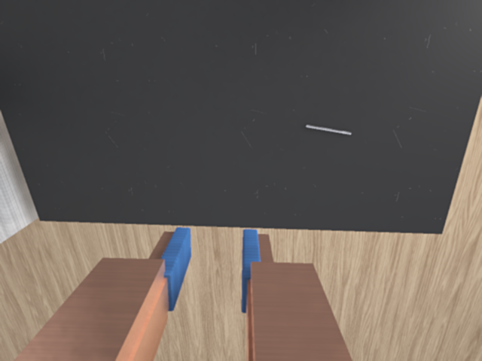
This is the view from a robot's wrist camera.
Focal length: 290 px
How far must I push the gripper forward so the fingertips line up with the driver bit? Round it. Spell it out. twenty-eight centimetres
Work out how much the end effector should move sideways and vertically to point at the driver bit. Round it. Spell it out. twelve centimetres right, then two centimetres up
